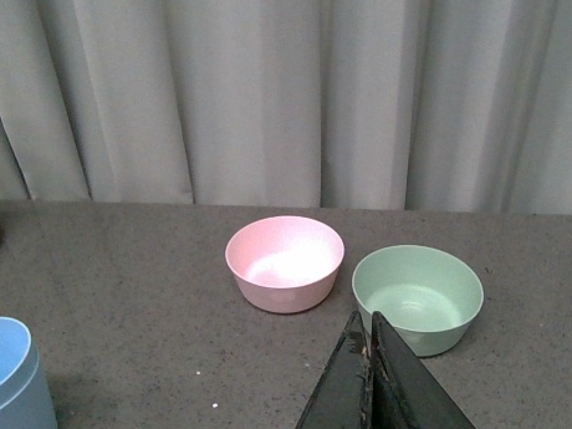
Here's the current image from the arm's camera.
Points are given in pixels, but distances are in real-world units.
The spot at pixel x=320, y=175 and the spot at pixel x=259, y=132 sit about 0.10 meters from each other.
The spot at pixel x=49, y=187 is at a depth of 0.68 meters.
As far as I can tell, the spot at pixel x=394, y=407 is 0.07 meters from the camera.
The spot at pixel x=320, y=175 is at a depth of 0.66 meters.
